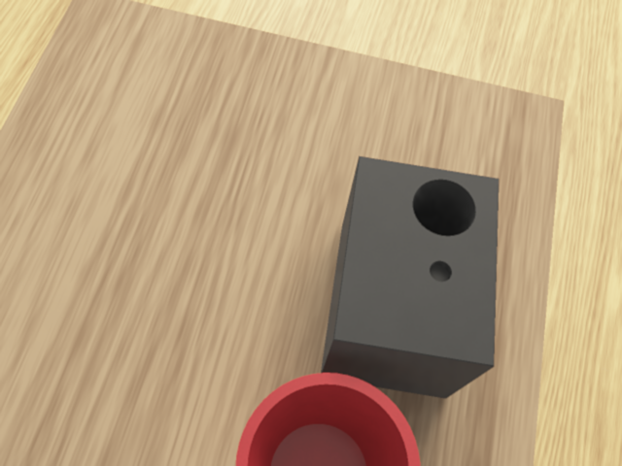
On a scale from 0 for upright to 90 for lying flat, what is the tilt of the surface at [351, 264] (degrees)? 90 degrees
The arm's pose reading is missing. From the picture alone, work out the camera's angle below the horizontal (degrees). 65 degrees
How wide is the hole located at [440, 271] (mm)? 10 mm
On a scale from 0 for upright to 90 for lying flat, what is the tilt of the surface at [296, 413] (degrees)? 9 degrees
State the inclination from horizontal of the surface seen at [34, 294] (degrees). 0 degrees
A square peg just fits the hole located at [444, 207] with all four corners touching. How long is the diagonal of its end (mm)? 30 mm
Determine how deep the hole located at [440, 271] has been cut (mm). 5 mm
